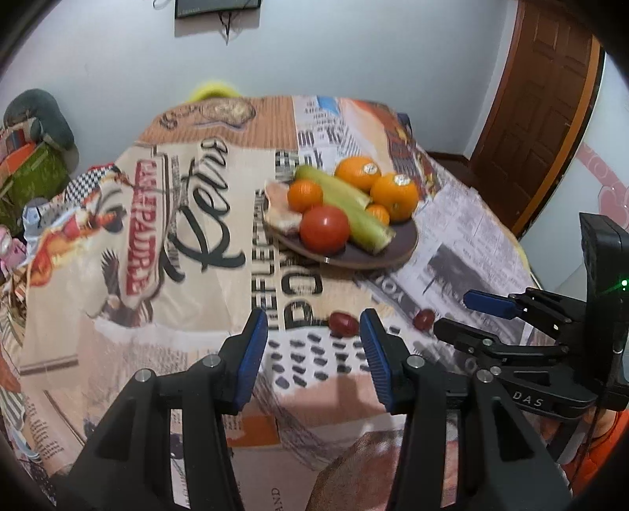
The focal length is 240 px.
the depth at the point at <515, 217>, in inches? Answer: 57.7in.
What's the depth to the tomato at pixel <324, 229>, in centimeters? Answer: 21.8cm.
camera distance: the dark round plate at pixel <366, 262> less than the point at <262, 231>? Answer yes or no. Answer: Yes.
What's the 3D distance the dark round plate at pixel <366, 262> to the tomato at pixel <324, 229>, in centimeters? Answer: 5.0cm.
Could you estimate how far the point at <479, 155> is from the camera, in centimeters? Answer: 166.9cm.
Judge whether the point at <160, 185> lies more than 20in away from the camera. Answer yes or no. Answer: No.
